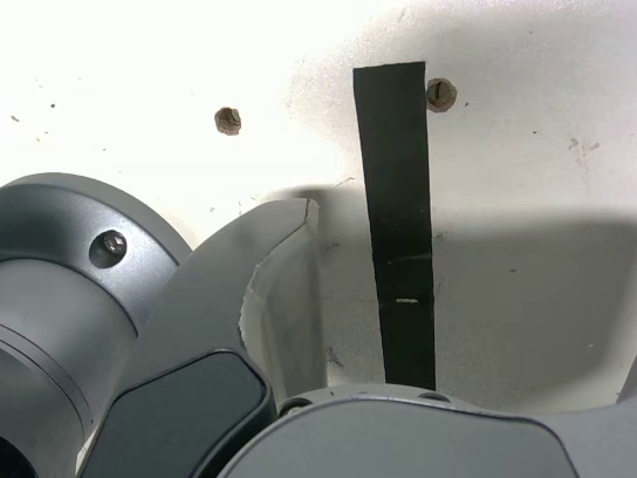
What's the depth of the surface at (x=31, y=253) in this frame?
Answer:
153 mm.
camera to the black strip @ (x=401, y=224) distance pls
Answer:
152 mm.
Guess how far the surface at (x=190, y=301) is from the lens.
Answer:
85 mm.
Depth of the surface at (x=108, y=284) from the viewer?
Answer:
156 mm.
Which one is deeper in the image, the surface at (x=627, y=66) or the surface at (x=547, y=326)?
Answer:
The surface at (x=547, y=326).
Tell me the distance from the viewpoint to the surface at (x=209, y=370).
Answer:
71 mm.
How far away from the viewer does the surface at (x=47, y=266) sit?
Answer:
152 mm.
Tell me how far it is between the black strip @ (x=401, y=224) and the surface at (x=47, y=266).
Answer:
119 mm.
